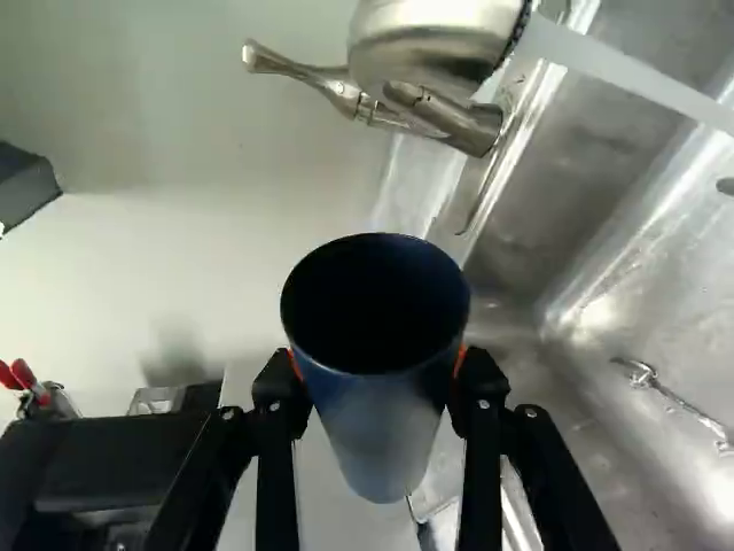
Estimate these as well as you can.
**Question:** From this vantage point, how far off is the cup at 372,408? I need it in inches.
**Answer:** 3.7 in

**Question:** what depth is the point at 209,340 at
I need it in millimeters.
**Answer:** 579 mm

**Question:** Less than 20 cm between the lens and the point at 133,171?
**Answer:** no

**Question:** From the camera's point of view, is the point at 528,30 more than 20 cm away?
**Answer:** no

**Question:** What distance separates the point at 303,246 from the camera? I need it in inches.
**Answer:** 19.2 in

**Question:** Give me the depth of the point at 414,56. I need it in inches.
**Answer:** 4.4 in

